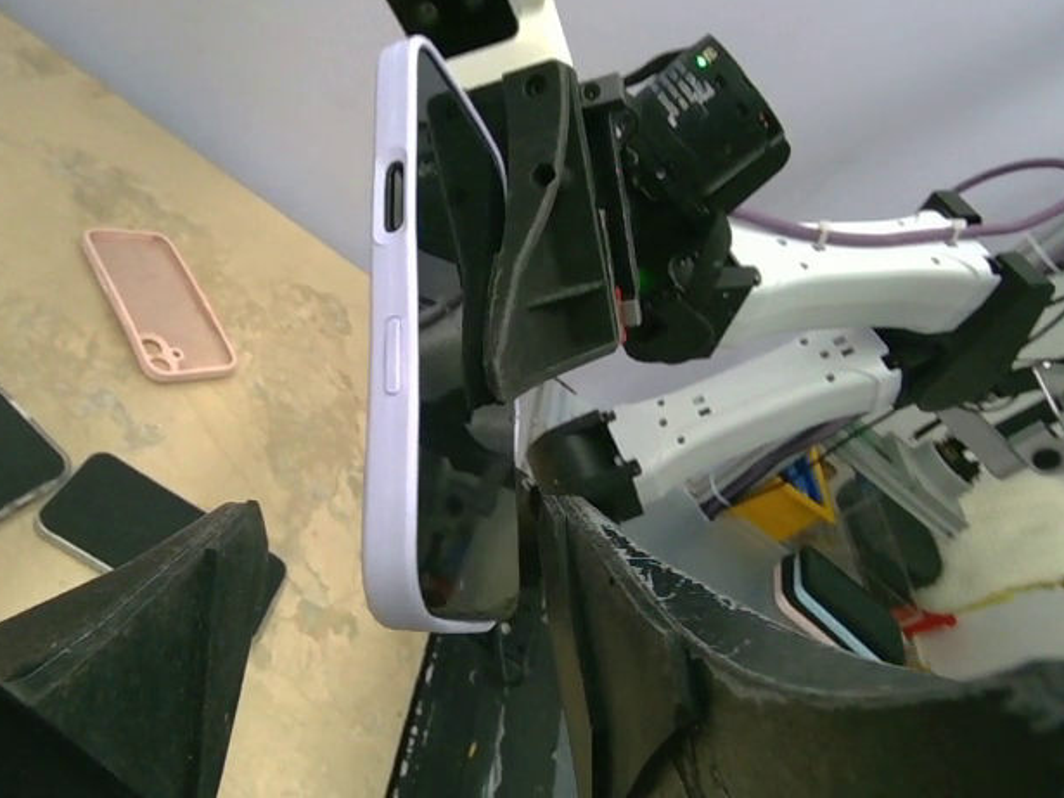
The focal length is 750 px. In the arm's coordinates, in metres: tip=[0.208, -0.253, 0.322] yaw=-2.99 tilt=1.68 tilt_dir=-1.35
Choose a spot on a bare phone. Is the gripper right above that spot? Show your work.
Bare phone: at (113, 513)
Going straight down, the gripper lands at: (399, 521)
Offset right in the picture: about -0.037 m
Offset up in the picture: about 0.197 m
Picture right, in the arm's axes = (cos(yaw), sin(yaw)) = (cos(-2.99), sin(-2.99)) = (-0.989, -0.151)
Picture up, in the arm's axes = (-sin(yaw), cos(yaw)) = (0.151, -0.989)
Move = offset right * picture right + offset up * picture up = -0.037 * (-0.989, -0.151) + 0.197 * (0.151, -0.989) = (0.066, -0.189) m
Goal = tip + move = (0.208, -0.253) + (0.066, -0.189) = (0.274, -0.442) m
Length of the move = sqrt(0.066^2 + (-0.189)^2) = 0.200 m
Lined up (within 0.02 m)? 0.200 >= 0.02, so no
